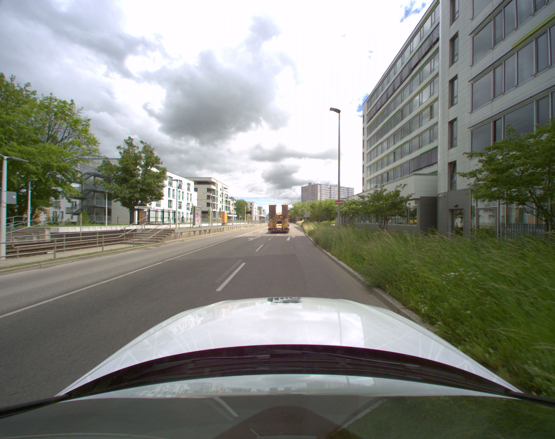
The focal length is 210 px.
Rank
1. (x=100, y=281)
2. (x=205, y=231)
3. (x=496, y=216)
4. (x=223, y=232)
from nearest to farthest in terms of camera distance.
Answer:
1. (x=100, y=281)
2. (x=496, y=216)
3. (x=205, y=231)
4. (x=223, y=232)

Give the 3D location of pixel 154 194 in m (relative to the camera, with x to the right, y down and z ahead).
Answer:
(-19.15, -3.58, 31.43)

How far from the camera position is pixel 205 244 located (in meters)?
14.2

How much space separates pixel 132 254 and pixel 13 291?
5451 mm

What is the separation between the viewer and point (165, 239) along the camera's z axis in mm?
15104

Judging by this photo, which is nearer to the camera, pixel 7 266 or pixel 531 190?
pixel 531 190

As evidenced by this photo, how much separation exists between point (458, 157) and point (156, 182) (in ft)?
118

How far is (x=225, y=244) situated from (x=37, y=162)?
25028 mm

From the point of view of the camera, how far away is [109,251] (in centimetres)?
995

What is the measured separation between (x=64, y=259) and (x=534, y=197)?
15.3 meters

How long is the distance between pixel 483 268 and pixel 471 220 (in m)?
15.6

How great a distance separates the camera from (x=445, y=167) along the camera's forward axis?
56.4 feet

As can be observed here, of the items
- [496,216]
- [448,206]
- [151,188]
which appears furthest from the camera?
[151,188]

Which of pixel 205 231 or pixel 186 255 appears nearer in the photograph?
pixel 186 255

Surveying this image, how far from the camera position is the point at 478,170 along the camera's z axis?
21.0 feet

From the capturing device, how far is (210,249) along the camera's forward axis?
451 inches

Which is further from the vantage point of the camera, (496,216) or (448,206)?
(448,206)

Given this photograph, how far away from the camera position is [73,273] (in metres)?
6.28

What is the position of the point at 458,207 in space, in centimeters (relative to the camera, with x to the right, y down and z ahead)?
(1344, -84, 1580)

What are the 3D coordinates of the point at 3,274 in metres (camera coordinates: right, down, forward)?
(-8.23, 1.65, 6.15)

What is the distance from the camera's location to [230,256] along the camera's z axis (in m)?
9.13

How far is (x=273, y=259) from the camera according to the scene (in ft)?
27.2

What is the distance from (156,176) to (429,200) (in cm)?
3554
